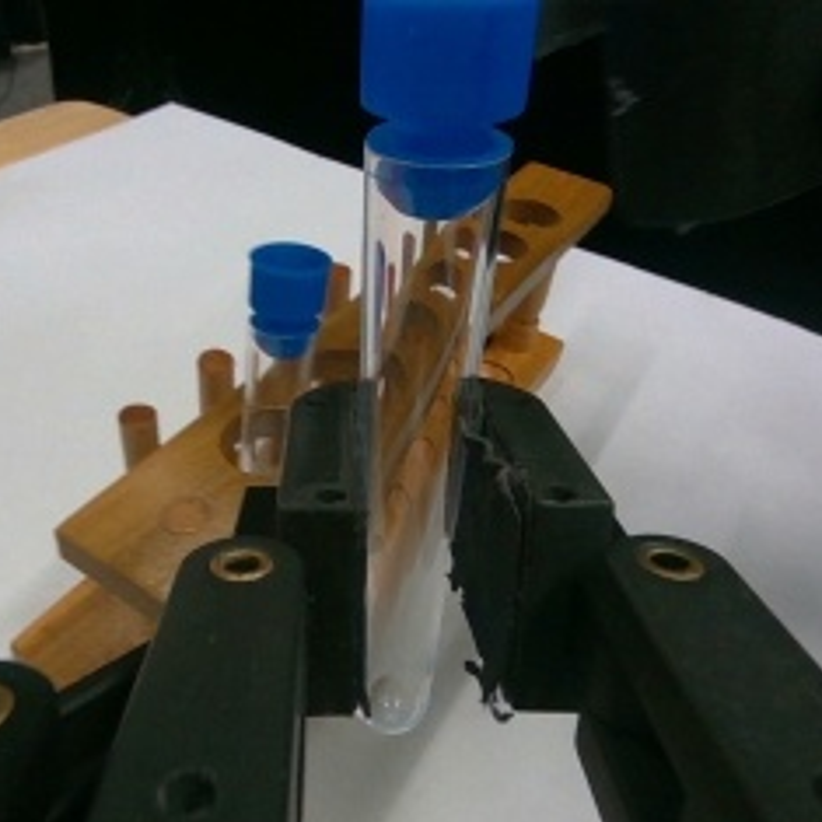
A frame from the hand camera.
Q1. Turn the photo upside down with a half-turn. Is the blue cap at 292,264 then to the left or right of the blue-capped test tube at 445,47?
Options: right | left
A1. right

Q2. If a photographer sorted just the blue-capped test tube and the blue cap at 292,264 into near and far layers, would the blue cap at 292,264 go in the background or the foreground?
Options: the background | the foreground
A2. the background

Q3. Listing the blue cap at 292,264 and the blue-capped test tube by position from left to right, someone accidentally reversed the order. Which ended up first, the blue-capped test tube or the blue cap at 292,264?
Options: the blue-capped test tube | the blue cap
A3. the blue-capped test tube

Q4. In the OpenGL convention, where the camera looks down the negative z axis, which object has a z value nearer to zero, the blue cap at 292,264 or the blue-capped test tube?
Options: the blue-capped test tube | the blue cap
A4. the blue-capped test tube

